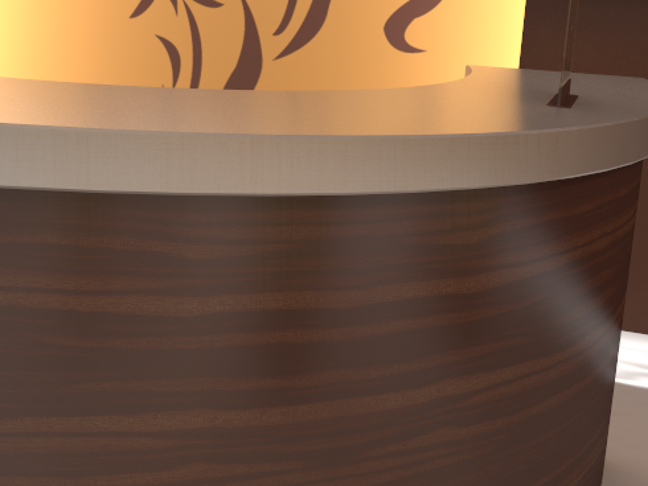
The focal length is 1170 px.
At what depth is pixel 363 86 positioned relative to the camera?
4.98 metres

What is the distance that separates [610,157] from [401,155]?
0.58 meters

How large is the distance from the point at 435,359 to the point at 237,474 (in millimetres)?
417

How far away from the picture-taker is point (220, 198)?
1905 millimetres

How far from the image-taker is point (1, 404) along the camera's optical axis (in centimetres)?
194

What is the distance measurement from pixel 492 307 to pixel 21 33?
343 cm

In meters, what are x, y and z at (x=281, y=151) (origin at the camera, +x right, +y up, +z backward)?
(-0.07, 0.15, -1.86)

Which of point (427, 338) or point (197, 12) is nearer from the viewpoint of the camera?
point (427, 338)

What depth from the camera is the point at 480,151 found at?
2.04m

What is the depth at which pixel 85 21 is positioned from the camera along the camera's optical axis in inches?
198

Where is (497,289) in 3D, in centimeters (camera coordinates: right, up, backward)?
(33, -9, -223)

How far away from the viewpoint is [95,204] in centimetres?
187

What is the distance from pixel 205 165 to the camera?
1.83 meters

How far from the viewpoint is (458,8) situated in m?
4.85

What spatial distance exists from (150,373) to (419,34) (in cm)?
321

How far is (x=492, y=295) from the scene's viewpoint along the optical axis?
7.29 ft

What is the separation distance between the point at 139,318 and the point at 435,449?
65cm

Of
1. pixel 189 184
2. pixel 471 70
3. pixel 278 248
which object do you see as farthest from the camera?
pixel 471 70

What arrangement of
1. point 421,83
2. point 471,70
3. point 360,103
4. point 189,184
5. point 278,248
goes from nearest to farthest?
point 189,184, point 278,248, point 360,103, point 471,70, point 421,83

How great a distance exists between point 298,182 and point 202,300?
0.83 ft

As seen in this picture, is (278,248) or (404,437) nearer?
(278,248)

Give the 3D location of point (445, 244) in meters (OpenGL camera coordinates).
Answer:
(0.22, 0.00, -2.11)

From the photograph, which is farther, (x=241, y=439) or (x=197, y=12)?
(x=197, y=12)
